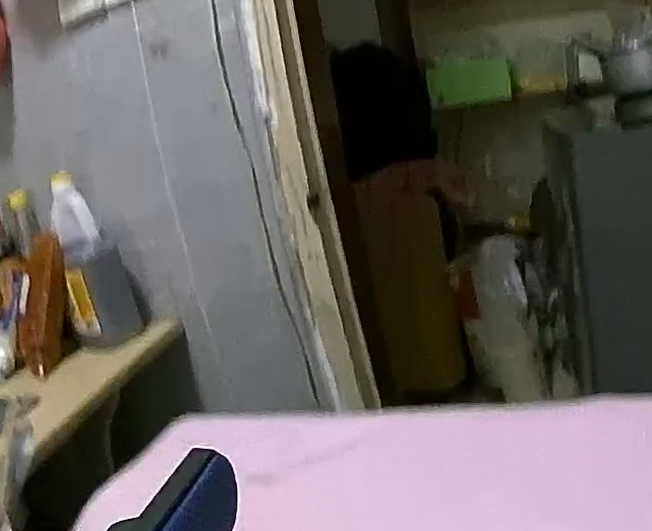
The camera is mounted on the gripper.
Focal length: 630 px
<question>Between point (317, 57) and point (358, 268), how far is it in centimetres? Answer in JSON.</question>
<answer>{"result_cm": 31.1}</answer>
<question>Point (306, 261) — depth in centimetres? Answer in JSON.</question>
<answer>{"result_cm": 84.3}</answer>
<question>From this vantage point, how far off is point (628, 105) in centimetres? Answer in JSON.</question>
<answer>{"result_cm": 117.1}</answer>
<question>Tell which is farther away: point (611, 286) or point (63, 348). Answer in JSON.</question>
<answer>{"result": "point (611, 286)"}</answer>
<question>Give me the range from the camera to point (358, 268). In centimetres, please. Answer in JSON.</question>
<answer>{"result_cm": 92.2}</answer>
